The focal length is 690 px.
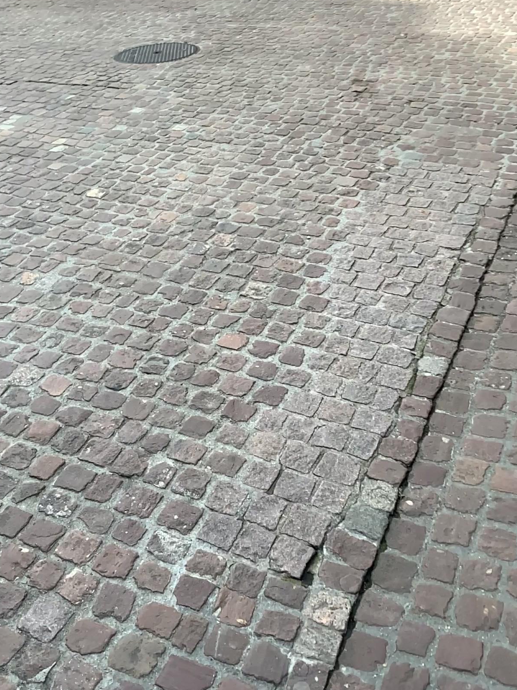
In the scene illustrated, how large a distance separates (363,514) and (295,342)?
2.56ft

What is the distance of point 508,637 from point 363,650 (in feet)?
1.00

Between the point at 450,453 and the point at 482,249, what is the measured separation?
3.97ft

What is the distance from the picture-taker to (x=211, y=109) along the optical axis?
4581mm

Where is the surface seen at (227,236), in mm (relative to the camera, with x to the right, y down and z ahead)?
(-140, -487, 3074)

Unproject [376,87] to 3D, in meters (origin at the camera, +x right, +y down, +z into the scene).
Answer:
(0.81, -1.78, 4.77)

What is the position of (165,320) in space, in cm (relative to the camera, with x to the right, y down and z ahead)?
(-35, -9, 257)

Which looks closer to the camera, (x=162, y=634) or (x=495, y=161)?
(x=162, y=634)

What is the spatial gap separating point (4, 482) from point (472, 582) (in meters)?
1.27

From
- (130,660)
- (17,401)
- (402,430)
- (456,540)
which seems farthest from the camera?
(17,401)

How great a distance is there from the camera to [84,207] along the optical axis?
3.44 meters

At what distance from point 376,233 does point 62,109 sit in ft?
9.54

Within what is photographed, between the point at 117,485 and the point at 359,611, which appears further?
the point at 117,485

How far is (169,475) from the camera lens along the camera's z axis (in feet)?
6.31

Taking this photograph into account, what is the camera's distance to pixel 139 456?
1.99m

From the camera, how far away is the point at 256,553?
5.58 ft

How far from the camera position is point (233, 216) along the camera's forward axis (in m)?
3.23

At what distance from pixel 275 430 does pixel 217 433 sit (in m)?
0.17

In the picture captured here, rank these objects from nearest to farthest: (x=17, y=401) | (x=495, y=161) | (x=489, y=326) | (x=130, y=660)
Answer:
1. (x=130, y=660)
2. (x=17, y=401)
3. (x=489, y=326)
4. (x=495, y=161)

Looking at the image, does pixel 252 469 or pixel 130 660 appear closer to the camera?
pixel 130 660

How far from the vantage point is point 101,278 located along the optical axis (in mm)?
2841

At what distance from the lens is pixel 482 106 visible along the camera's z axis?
4311mm

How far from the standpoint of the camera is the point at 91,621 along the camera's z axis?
1565mm
